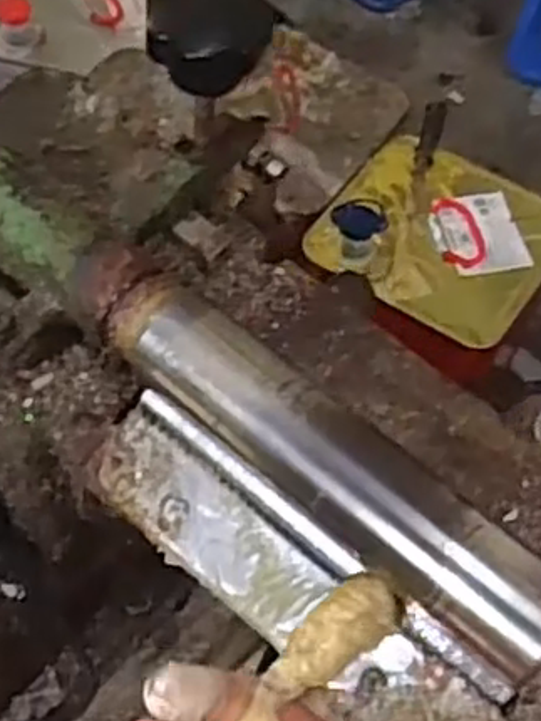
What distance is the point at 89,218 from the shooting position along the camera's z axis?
35.7 centimetres

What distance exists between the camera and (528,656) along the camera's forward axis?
0.977 feet

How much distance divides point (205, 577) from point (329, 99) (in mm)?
965

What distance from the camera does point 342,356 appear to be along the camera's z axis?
39.0 cm

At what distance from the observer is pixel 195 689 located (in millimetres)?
308

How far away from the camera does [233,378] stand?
1.085ft

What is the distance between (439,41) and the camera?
5.901 feet

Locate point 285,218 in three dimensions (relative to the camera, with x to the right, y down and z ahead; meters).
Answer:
(0.016, -0.158, 1.135)

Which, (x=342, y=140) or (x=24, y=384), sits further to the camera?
(x=342, y=140)

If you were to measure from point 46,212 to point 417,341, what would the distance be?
0.74 m

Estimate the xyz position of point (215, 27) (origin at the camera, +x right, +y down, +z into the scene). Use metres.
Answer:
(-0.018, -0.110, 0.338)

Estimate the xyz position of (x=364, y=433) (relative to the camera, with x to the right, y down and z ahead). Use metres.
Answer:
(0.030, 0.023, 0.323)

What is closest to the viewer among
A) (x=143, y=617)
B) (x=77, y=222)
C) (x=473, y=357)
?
(x=77, y=222)

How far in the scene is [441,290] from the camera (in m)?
1.09

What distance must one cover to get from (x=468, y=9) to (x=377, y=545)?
1690mm

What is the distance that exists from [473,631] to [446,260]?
835mm

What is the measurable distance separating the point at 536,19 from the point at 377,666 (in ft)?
5.16

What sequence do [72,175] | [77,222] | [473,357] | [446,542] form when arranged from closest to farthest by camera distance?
[446,542] < [77,222] < [72,175] < [473,357]

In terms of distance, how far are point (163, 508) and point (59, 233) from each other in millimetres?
104

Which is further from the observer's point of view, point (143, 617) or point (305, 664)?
point (143, 617)

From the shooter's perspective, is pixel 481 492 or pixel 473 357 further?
pixel 473 357

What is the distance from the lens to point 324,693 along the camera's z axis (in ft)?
1.10

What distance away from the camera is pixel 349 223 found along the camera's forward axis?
42.85 inches
